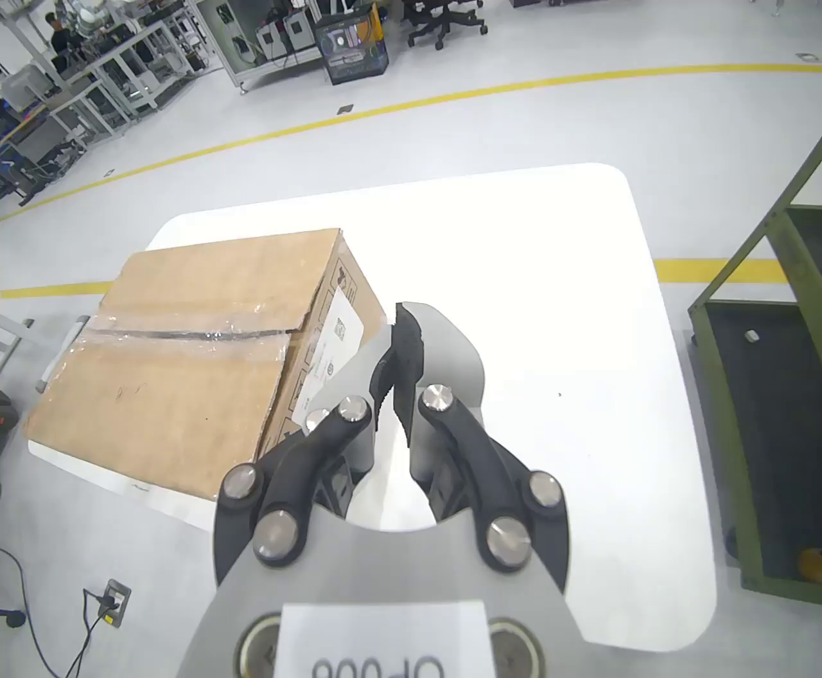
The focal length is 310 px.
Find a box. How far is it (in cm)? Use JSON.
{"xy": [203, 356], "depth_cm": 25.4}
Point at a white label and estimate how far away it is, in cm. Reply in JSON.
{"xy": [432, 639], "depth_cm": 4.3}
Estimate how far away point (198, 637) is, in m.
0.043
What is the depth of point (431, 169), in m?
1.607
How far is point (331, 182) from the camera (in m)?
1.788
